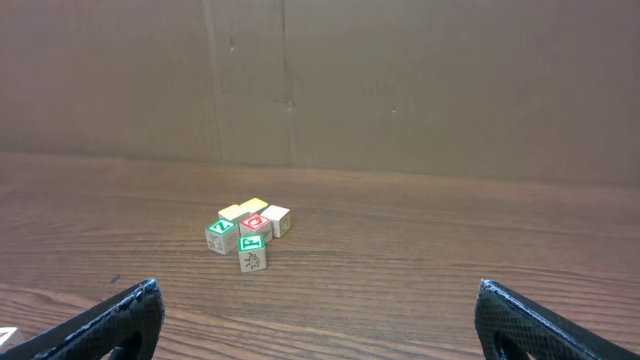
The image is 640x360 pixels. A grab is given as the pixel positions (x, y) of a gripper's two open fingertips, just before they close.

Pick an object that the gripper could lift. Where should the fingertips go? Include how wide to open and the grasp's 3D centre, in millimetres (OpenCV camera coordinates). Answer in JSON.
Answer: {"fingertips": [[231, 262], [273, 254]], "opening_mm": 50, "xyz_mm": [-77, 95, 388]}

